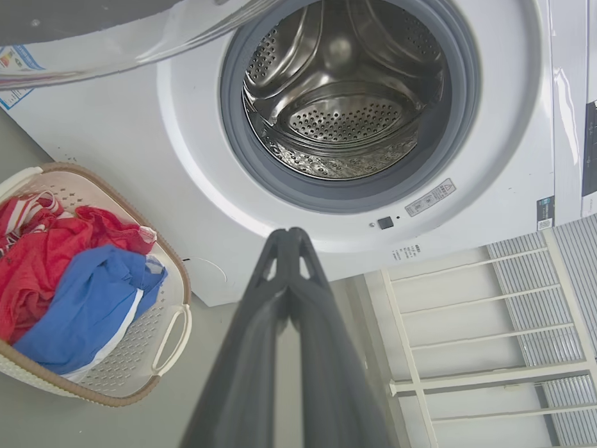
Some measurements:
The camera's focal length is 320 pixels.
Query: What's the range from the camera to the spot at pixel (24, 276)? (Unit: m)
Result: Depth: 0.343 m.
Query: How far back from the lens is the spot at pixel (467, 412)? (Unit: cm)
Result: About 188.6 cm.
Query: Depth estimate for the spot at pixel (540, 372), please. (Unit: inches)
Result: The spot at pixel (540, 372) sits about 70.3 in away.
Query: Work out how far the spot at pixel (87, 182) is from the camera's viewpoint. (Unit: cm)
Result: Depth: 43.9 cm.
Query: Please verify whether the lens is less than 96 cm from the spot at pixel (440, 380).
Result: No.
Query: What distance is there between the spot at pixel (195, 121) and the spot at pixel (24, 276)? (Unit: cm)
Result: Estimated: 28.5 cm.
